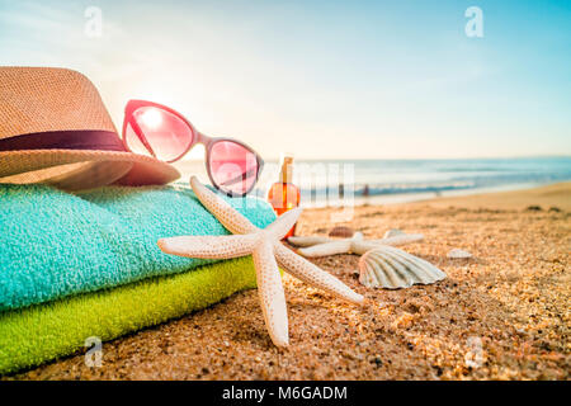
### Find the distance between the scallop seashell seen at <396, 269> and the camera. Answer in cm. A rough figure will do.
48 cm

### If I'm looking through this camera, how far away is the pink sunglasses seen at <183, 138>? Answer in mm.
462 mm

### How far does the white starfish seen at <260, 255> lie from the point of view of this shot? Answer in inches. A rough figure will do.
15 in

